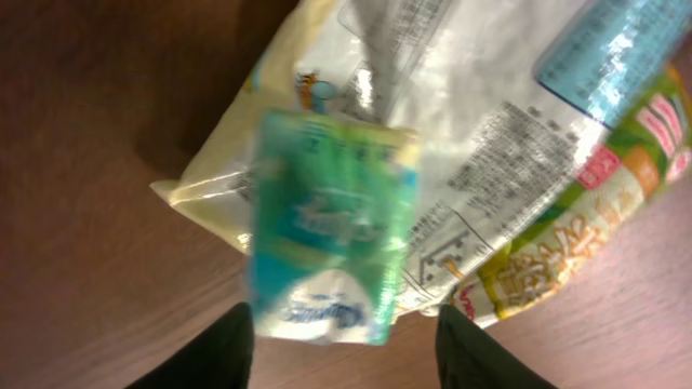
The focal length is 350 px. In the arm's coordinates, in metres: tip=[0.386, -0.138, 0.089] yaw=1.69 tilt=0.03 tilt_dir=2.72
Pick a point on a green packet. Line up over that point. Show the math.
Green packet: pixel (335, 172)
Spot straight below the gripper: (341, 284)
Error right in the image ≈ -0.002 m
Error up in the image ≈ 0.035 m
Image right, in the arm's axes = (cos(yaw), sin(yaw)) = (cos(1.69), sin(1.69)) = (-0.119, 0.993)
Image up, in the arm's axes = (-sin(yaw), cos(yaw)) = (-0.993, -0.119)
Move = error right · image right + error up · image up = -0.002 · (-0.119, 0.993) + 0.035 · (-0.993, -0.119) = (-0.035, -0.006) m
Target = tip + move = (0.386, -0.138) + (-0.035, -0.006) = (0.351, -0.144) m
Distance to move = √((-0.035)² + (-0.006)²) = 0.036 m
Lined up before moving (within 0.02 m)? 0.036 ≥ 0.02, so no
